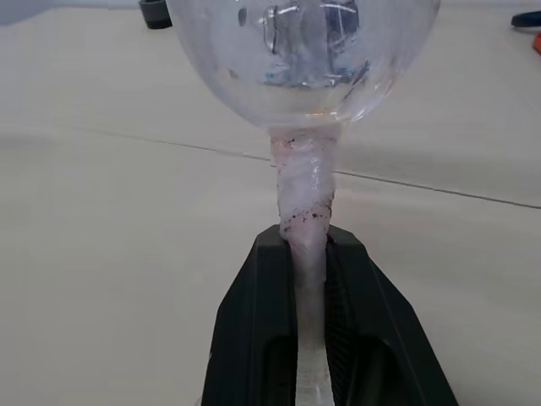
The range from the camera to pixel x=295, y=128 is 84 mm.
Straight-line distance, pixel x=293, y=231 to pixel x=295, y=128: 26 mm.
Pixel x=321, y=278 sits 77 mm from the camera.
